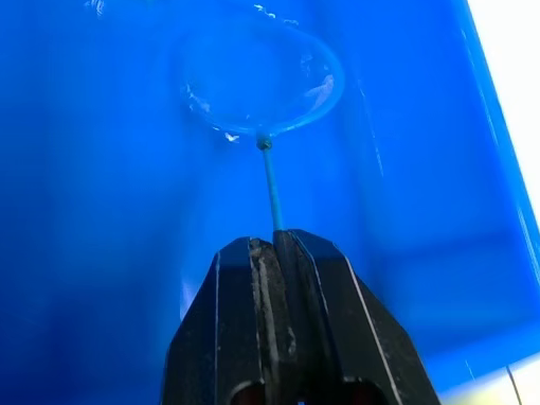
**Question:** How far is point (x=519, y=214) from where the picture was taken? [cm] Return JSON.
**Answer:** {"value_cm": 15.4}

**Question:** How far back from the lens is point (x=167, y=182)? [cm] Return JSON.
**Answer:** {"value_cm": 15.9}

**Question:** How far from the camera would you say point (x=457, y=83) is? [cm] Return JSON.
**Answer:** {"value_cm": 17.0}

